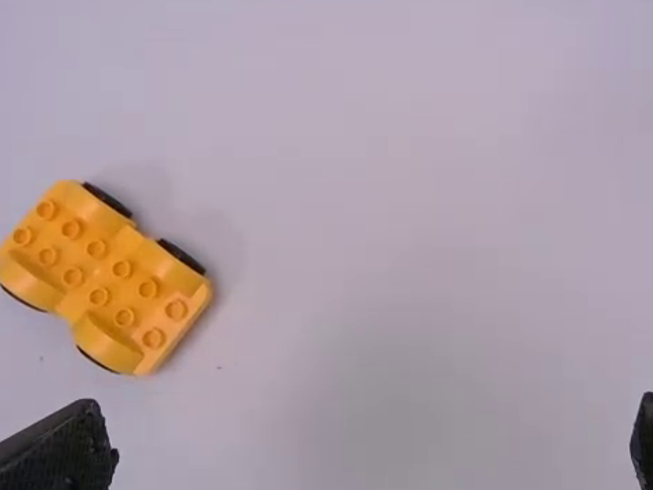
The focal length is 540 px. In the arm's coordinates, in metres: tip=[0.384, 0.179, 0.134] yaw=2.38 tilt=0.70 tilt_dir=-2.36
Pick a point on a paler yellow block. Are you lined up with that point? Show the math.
Paler yellow block: at (131, 293)
Spot straight below the gripper: (365, 389)
Gap right in the image ≈ -0.106 m
Gap up in the image ≈ 0.044 m
Image right, in the arm's axes = (cos(yaw), sin(yaw)) = (cos(2.38), sin(2.38)) = (-0.724, 0.690)
Image up, in the arm's axes = (-sin(yaw), cos(yaw)) = (-0.690, -0.724)
Move = gap right · image right + gap up · image up = -0.106 · (-0.724, 0.690) + 0.044 · (-0.690, -0.724) = (0.046, -0.105) m
Target = tip + move = (0.384, 0.179) + (0.046, -0.105) = (0.430, 0.074) m
Length of the move = √(0.046² + (-0.105)²) = 0.115 m
Lined up (within 0.02 m)? 0.115 ≥ 0.02, so no
